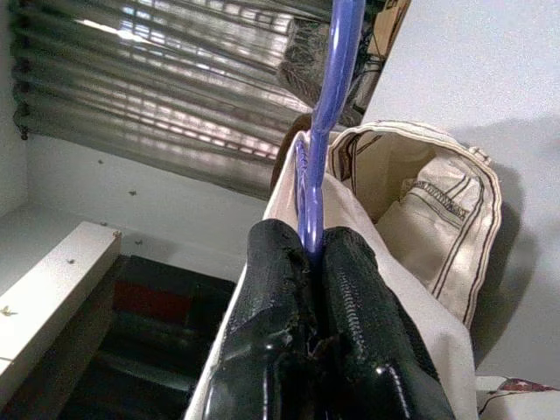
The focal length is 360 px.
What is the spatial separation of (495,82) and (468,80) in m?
0.043

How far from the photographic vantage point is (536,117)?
0.740 ft

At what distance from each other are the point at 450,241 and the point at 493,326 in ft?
0.183

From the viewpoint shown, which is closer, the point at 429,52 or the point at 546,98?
the point at 546,98

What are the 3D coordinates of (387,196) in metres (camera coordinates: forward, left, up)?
(0.292, -0.089, 0.008)

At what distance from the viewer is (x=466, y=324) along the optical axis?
0.685ft

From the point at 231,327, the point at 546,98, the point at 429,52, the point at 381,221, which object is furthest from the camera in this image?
the point at 429,52

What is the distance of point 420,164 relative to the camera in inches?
11.09

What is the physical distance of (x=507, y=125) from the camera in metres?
0.249

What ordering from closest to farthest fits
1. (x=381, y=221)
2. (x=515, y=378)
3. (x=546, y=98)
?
(x=515, y=378), (x=546, y=98), (x=381, y=221)

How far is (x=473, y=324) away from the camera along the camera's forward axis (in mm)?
226

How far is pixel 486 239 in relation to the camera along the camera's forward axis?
7.97 inches

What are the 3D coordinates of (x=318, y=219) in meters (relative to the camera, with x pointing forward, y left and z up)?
(0.092, -0.010, -0.003)

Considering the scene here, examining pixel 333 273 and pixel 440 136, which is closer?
pixel 333 273

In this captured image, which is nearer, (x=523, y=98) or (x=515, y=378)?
(x=515, y=378)

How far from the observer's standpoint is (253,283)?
2.69 inches

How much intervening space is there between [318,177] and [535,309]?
0.560 feet

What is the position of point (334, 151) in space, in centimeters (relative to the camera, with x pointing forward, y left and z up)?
(24.7, -3.8, 3.8)

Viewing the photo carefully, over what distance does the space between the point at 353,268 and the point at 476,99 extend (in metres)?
0.287

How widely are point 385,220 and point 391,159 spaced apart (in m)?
0.049

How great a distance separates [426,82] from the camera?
0.406m

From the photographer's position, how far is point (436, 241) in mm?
242

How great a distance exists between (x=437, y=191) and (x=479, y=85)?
0.115 meters
